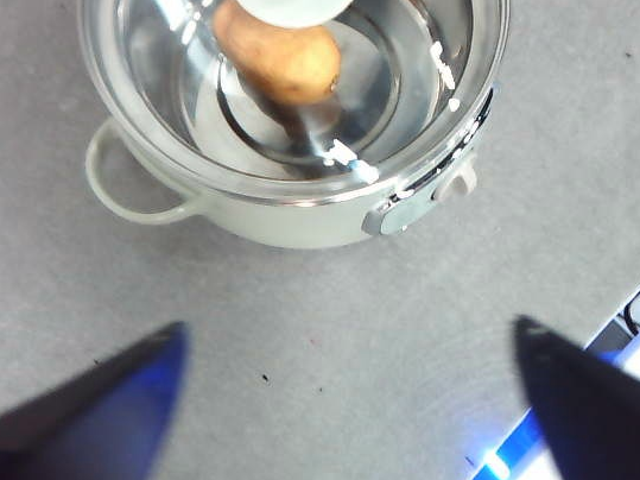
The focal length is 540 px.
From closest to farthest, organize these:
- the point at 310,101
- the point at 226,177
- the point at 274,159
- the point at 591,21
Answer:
the point at 226,177, the point at 310,101, the point at 274,159, the point at 591,21

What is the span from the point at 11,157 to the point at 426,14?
35.0 cm

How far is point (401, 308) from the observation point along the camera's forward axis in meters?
0.413

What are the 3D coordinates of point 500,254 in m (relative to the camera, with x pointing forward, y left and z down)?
(0.416, -0.141, 0.012)

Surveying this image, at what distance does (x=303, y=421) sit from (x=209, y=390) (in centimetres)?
34.6

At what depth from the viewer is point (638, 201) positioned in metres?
0.417

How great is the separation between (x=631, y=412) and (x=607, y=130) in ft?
1.388

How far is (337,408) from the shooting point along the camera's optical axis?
10.7cm

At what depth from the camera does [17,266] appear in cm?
43.6

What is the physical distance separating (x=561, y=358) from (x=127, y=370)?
2.86 inches

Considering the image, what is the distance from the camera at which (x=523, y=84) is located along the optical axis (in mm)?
441

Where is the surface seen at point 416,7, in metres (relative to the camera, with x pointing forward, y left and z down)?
(0.396, -0.072, -0.173)

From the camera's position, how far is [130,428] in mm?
90

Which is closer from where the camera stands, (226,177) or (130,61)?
(226,177)

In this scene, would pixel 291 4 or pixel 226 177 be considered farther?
pixel 226 177

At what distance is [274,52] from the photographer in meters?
0.331

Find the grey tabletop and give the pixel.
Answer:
(317, 370)

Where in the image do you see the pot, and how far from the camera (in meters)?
(305, 219), 0.315 meters

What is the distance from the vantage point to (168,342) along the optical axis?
105 mm
